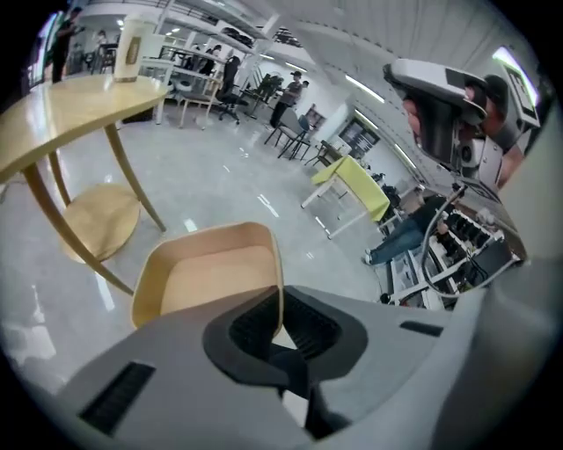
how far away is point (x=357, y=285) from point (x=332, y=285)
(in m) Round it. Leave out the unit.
0.50
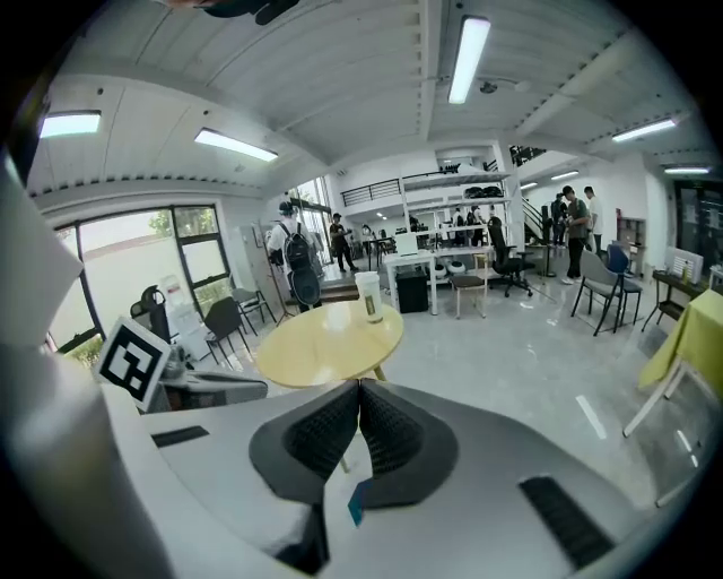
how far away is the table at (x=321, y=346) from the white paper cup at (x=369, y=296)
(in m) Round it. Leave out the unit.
0.25
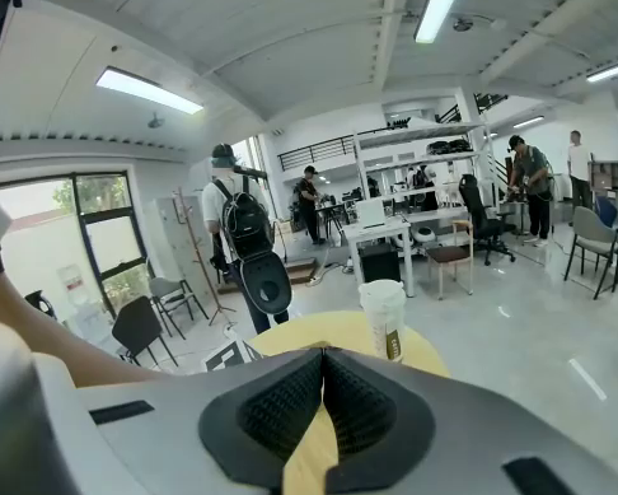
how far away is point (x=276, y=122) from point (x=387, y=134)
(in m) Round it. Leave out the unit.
1.81
